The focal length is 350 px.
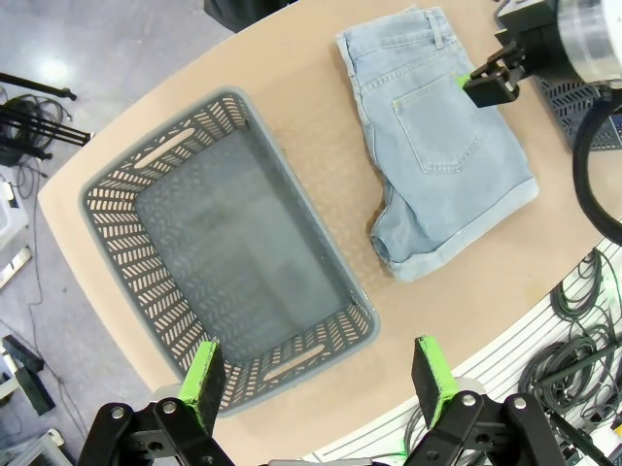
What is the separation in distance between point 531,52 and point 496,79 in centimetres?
4.4

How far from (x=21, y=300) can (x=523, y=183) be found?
2043 mm

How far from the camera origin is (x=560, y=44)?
0.636 feet

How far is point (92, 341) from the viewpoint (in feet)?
4.501

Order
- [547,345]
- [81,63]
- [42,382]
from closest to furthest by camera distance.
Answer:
[547,345] < [81,63] < [42,382]

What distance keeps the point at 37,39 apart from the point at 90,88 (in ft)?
1.979

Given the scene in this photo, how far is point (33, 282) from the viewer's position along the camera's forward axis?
52.79 inches

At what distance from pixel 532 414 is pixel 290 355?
365 mm

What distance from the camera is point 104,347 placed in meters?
1.376

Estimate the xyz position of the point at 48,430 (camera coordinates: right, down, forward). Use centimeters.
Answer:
(-153.0, 115.0, 139.8)

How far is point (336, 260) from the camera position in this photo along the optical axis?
1.179ft

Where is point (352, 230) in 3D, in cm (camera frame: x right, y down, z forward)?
(5.7, -0.5, 46.7)

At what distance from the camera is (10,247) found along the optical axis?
132.3cm

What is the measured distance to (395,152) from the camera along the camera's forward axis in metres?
0.428

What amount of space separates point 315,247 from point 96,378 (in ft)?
5.095

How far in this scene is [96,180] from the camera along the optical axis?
0.334 m

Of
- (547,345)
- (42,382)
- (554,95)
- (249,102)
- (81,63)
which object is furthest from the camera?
(42,382)

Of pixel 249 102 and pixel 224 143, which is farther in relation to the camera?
pixel 224 143

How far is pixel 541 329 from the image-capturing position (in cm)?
63.6

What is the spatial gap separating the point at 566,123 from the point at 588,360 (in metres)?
0.551

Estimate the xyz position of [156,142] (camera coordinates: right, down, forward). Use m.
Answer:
(-0.165, -0.099, 0.346)

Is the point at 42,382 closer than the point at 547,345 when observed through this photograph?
No

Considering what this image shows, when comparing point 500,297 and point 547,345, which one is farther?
point 547,345
